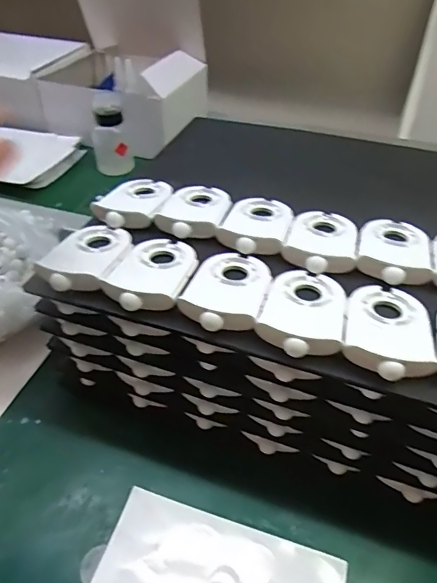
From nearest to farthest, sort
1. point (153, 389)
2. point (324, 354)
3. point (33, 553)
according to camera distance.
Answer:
point (324, 354) < point (33, 553) < point (153, 389)

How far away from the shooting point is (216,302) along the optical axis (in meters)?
0.326

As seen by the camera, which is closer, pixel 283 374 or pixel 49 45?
pixel 283 374

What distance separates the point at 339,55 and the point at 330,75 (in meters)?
0.073

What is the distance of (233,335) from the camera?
1.052 ft

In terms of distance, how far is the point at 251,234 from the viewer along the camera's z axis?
39.4 centimetres

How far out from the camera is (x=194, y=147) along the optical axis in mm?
592

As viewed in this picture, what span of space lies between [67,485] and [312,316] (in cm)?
24.3

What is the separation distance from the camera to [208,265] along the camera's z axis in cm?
36.8

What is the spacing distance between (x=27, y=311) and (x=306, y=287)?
280 mm

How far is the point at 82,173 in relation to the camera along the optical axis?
81.1 cm

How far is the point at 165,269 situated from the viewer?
0.361 metres

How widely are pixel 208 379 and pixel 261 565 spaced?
0.139 meters

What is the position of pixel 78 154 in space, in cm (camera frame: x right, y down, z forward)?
(-24.9, -24.3, 80.7)

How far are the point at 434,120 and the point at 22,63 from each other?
1.492m

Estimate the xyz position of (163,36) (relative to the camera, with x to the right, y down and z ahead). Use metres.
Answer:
(-0.104, -0.481, 0.860)

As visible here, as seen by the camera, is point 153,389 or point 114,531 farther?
point 153,389

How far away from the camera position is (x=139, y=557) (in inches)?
13.32

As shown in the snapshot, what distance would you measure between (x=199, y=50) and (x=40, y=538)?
83.1 centimetres

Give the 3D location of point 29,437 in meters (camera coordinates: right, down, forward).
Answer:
(-0.169, 0.131, 0.407)

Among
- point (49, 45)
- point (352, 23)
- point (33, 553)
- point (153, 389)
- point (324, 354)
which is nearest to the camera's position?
point (324, 354)

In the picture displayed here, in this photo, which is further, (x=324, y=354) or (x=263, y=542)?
(x=263, y=542)

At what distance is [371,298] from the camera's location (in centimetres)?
34.1
